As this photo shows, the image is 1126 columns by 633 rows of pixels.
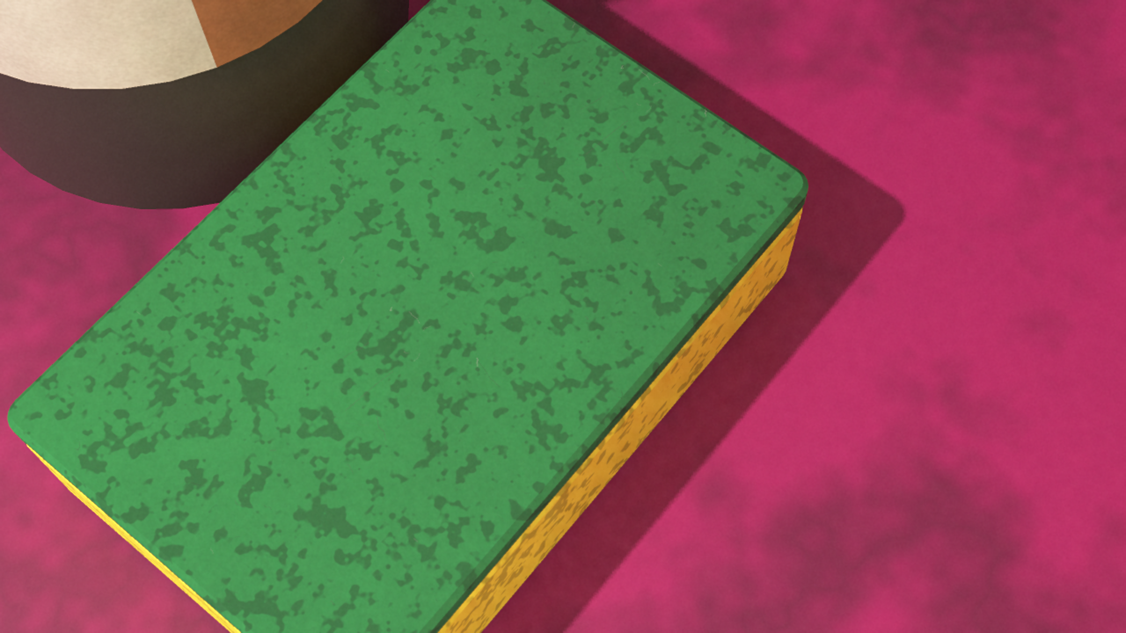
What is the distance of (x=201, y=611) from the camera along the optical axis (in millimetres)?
249

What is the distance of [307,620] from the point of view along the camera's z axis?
0.711 ft

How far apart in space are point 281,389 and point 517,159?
5.4 centimetres

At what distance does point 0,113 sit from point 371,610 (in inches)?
4.48

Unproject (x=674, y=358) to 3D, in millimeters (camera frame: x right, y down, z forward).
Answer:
(18, 7, 242)

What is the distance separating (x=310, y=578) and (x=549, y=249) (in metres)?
0.063

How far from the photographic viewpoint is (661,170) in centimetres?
24.7

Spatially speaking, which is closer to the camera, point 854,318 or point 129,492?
point 129,492

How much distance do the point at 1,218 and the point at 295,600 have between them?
10.8cm

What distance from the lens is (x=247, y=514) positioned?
0.733 feet

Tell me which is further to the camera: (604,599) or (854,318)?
(854,318)

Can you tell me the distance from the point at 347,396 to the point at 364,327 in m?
0.012

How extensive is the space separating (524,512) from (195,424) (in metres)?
0.052

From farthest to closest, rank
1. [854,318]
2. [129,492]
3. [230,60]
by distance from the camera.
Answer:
[854,318], [230,60], [129,492]

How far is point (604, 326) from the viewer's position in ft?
0.773

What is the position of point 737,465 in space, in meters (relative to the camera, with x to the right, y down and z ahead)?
(0.030, 0.025, 0.259)

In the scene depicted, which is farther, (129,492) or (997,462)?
(997,462)

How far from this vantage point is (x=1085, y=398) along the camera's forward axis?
10.38 inches

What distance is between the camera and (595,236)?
242 mm

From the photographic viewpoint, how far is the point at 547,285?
0.783 feet

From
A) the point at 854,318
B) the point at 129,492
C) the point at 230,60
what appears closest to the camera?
the point at 129,492

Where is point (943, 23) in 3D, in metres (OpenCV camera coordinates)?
(0.074, -0.057, 0.297)

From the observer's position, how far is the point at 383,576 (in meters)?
0.219
